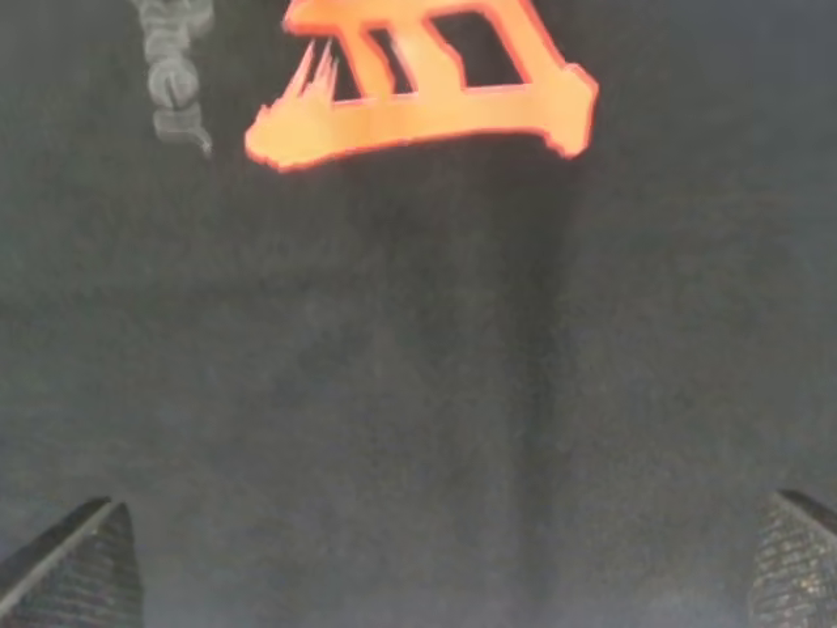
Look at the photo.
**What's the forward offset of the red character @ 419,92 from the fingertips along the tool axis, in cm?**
5cm

